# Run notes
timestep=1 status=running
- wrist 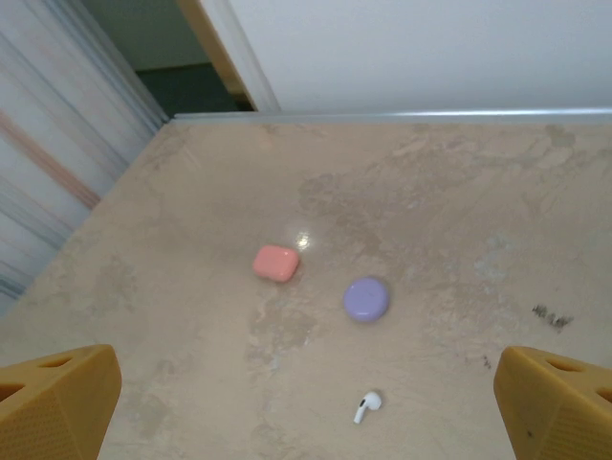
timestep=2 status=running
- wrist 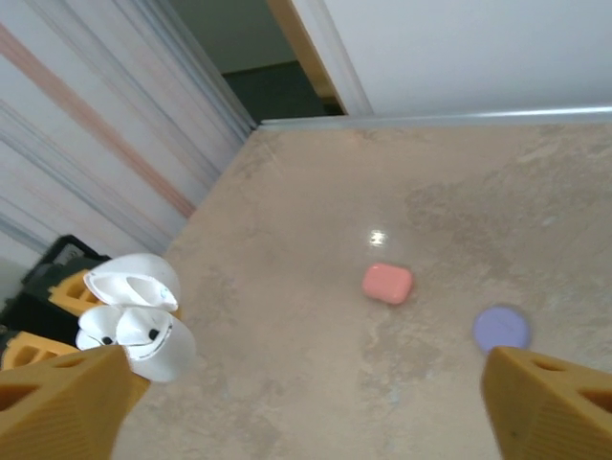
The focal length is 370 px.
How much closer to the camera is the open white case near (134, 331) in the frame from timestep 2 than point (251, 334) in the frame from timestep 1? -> 321 millimeters.
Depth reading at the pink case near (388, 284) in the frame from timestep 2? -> About 445 millimeters.
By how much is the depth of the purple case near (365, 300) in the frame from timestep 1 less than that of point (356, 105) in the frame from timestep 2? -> 394 millimeters.
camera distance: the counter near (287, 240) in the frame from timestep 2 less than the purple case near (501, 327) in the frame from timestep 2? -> No.
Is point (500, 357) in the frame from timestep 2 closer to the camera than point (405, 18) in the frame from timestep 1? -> Yes.
